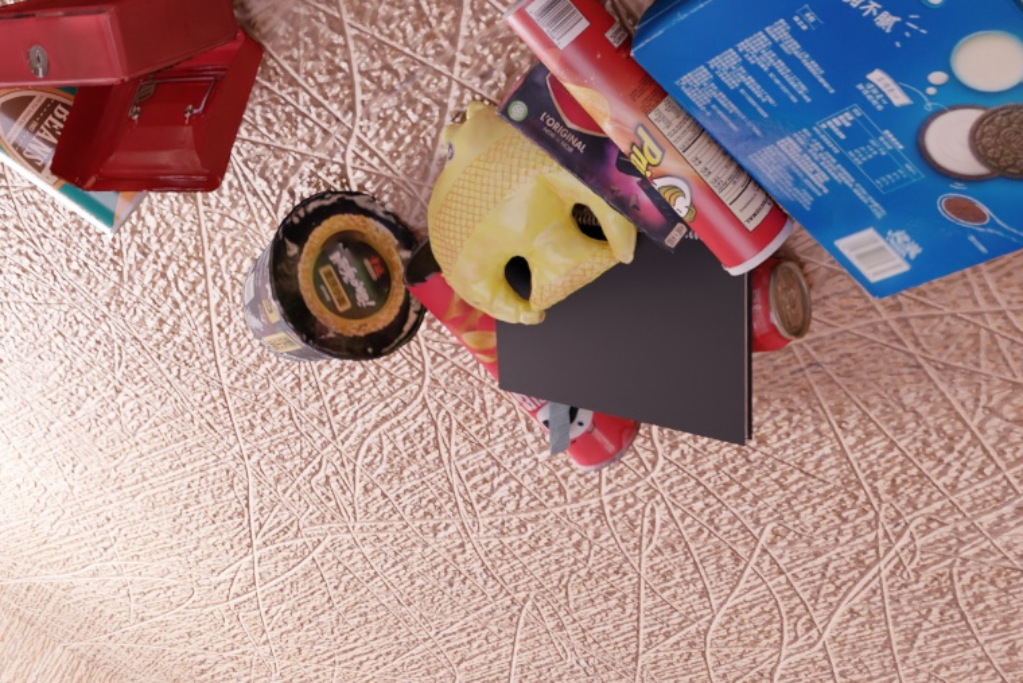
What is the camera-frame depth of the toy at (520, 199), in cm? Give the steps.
Opposite edges: (457, 119), (628, 264)
True size parallel to the image plane ≈ 15.6 cm
Apparent size = √((628 - 457)² + (264 - 119)²) = 224 px
Focal length ≈ 1240 px
Distance from the camera = focal length × true size / apparent size = 1240 × 15.6 / 224 = 86.4 cm
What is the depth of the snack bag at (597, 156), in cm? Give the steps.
Opposite edges: (517, 84), (677, 245)
True size parallel to the image plane ≈ 14.6 cm
Apparent size = √((677 - 517)² + (245 - 84)²) = 227 px
Distance from the camera = focal length × true size / apparent size = 1240 × 14.6 / 227 = 79.8 cm
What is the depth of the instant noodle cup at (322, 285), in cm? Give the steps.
Opposite edges: (244, 307), (424, 308)
True size parallel to the image plane ≈ 14.6 cm
Apparent size = √((424 - 244)² + (308 - 307)²) = 180 px
Distance from the camera = focal length × true size / apparent size = 1240 × 14.6 / 180 = 100.6 cm
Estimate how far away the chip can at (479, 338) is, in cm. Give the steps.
Opposite edges: (410, 267), (625, 452)
True size parallel to the image plane ≈ 23.0 cm
Apparent size = √((625 - 410)² + (452 - 267)²) = 284 px
Distance from the camera = focal length × true size / apparent size = 1240 × 23.0 / 284 = 100.4 cm
